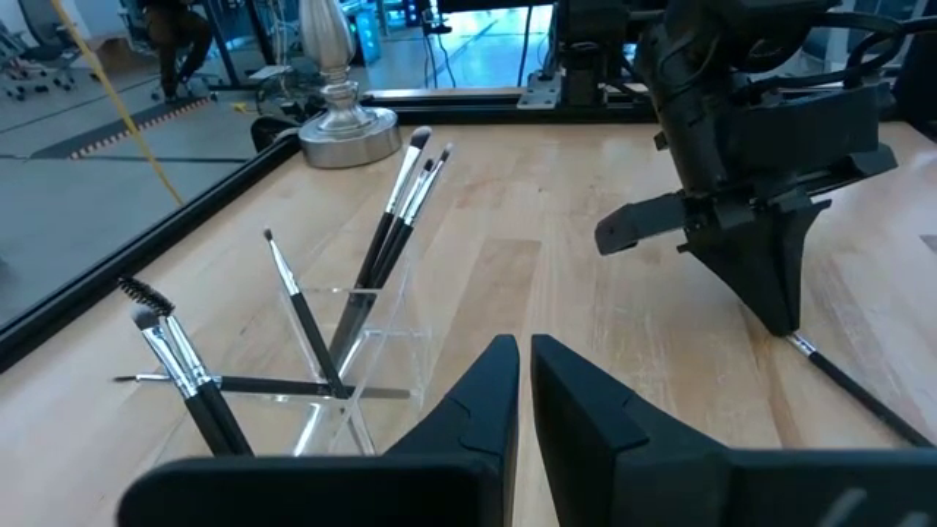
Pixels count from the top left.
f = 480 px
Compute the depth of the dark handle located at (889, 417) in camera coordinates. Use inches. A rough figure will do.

10 inches

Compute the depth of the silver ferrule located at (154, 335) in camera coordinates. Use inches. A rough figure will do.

7 inches

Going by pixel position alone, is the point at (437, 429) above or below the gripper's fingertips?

below

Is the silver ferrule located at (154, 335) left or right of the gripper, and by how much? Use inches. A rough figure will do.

left 5 inches

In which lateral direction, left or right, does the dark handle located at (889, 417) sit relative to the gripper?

right

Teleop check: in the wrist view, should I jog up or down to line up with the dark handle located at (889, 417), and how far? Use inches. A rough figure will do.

down 4 inches

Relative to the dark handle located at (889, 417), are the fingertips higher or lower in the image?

higher

